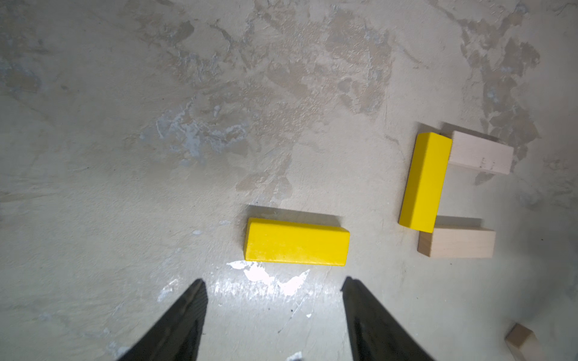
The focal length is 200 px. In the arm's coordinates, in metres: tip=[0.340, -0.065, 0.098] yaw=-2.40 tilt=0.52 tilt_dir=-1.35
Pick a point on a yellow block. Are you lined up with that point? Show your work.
Yellow block: pixel (286, 242)
Spot straight below the gripper: (258, 241)
Error right in the picture ~ 0.023 m
Error up in the picture ~ -0.003 m
Picture right, in the arm's axes = (cos(yaw), sin(yaw)) = (cos(-2.40), sin(-2.40)) = (-0.737, -0.675)
Picture up, in the arm's axes = (-sin(yaw), cos(yaw)) = (0.675, -0.737)
Move = error right * picture right + error up * picture up = 0.023 * (-0.737, -0.675) + (-0.003) * (0.675, -0.737) = (-0.019, -0.013) m
New position = tip + move = (0.340, -0.065) + (-0.019, -0.013) = (0.321, -0.078) m
Length of the move = sqrt((-0.019)**2 + (-0.013)**2) = 0.023 m
Lined up (within 0.02 m)? 0.023 >= 0.02, so no
